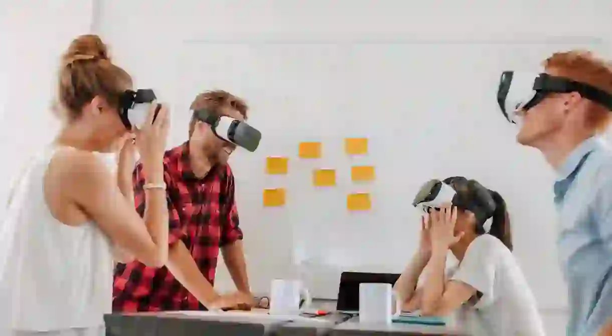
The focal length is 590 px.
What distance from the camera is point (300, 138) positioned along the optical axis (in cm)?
257

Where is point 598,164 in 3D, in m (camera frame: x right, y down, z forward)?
(0.64, -0.01, 1.29)

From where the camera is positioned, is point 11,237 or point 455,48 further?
point 455,48

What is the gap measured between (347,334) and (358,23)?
1775 millimetres

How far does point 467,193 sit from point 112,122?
1.21m

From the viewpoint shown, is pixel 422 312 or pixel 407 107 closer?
pixel 422 312

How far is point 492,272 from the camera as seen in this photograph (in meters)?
1.72

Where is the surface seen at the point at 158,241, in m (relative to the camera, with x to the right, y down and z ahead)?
(-0.40, 0.20, 1.59)

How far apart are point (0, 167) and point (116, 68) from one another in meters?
1.38

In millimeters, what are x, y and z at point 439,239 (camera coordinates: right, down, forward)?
(443, 236, 1959)

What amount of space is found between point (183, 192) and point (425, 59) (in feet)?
3.81

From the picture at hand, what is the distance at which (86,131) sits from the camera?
152cm

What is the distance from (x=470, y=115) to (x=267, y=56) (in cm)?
91

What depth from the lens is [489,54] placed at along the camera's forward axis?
98.1 inches

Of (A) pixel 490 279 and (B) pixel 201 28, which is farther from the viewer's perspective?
(B) pixel 201 28

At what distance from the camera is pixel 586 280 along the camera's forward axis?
1.32 m

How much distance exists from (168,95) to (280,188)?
65 centimetres

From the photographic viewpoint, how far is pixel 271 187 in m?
2.56

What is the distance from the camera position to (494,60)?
2486mm

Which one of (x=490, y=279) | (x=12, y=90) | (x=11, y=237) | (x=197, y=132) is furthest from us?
(x=12, y=90)

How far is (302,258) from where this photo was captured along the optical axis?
2508mm

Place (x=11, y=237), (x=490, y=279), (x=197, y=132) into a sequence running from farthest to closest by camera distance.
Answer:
1. (x=197, y=132)
2. (x=490, y=279)
3. (x=11, y=237)

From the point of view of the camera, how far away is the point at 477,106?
8.16 feet
